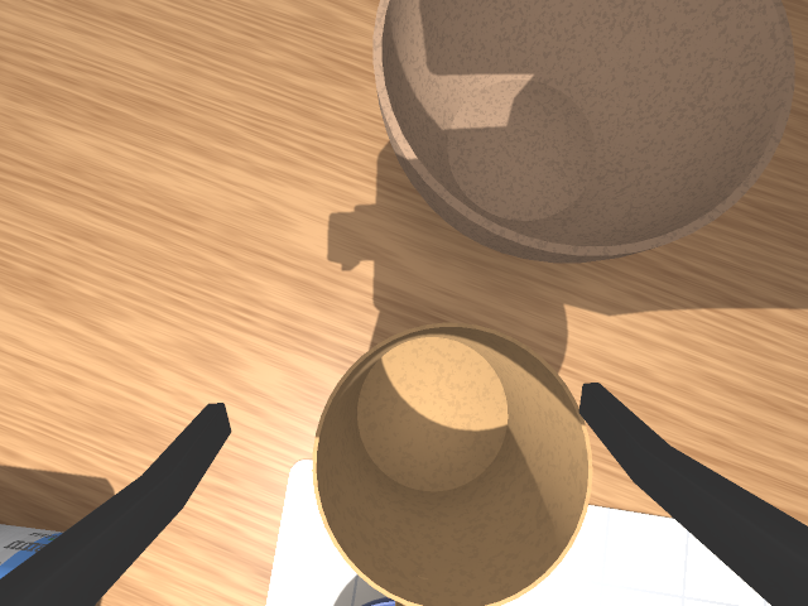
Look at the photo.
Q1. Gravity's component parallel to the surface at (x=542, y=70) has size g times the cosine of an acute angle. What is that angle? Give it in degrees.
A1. 45 deg

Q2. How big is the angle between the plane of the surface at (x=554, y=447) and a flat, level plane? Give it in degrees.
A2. 88 deg

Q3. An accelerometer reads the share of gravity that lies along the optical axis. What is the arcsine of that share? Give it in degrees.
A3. 84 deg

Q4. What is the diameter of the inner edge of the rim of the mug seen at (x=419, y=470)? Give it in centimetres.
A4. 9.2 centimetres

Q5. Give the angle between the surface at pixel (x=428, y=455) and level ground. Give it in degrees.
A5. 0 deg

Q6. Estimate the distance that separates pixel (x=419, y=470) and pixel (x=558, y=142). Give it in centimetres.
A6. 21.4 centimetres

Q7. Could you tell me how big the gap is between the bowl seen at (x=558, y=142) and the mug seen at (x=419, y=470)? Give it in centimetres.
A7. 3.6 centimetres

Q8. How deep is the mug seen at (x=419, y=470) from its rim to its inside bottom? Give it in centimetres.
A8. 8.4 centimetres

